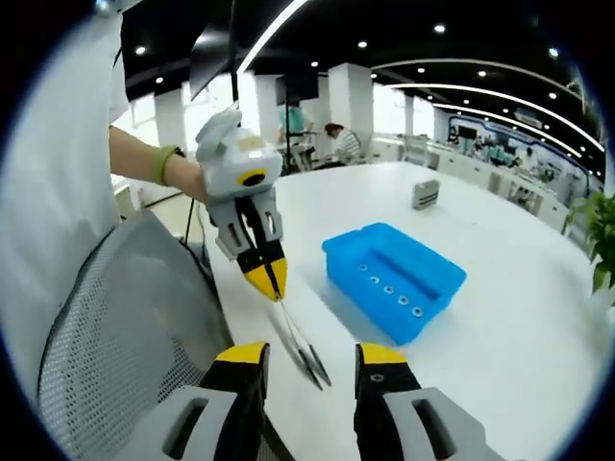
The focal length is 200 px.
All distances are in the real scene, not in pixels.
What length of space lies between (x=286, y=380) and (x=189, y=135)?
4.403 meters

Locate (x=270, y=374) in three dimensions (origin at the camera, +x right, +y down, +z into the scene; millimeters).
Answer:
(-39, 127, 172)

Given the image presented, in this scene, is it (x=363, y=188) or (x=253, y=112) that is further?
(x=253, y=112)

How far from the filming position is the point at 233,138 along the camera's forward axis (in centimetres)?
15.1

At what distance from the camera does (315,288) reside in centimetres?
27.3

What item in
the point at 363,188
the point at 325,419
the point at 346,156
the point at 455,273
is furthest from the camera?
the point at 346,156

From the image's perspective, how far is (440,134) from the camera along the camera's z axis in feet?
16.192

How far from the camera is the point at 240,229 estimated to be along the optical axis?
0.206 metres

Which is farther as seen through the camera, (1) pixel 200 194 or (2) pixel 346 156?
(2) pixel 346 156

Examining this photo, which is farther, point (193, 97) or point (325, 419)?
point (193, 97)

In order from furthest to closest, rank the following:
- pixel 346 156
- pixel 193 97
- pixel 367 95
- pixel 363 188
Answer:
pixel 367 95, pixel 346 156, pixel 193 97, pixel 363 188

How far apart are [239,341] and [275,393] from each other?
7.5 cm

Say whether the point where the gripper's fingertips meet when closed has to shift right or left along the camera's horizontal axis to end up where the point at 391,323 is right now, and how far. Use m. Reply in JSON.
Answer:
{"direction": "right", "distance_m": 0.080}

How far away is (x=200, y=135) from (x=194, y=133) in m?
4.251

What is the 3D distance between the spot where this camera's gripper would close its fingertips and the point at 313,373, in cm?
7.8

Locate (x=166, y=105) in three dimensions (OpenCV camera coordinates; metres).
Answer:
(-2.802, -2.781, 2.472)

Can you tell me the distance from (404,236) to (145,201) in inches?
184.41

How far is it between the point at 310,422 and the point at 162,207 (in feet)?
13.325

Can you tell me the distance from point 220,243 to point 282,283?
8.2 centimetres

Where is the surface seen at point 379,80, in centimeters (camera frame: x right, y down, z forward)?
(174.3, -422.2, 361.0)

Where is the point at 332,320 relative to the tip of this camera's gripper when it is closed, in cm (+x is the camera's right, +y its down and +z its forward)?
(2.2, 2.4, 10.2)

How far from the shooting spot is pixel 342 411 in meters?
0.136

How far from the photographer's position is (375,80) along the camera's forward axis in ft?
11.937

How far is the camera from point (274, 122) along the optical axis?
147.80 inches

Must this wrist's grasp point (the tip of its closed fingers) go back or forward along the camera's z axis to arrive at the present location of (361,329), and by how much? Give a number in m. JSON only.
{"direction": "forward", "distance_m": 0.087}

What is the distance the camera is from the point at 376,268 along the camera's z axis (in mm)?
295

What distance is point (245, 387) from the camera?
0.061 metres
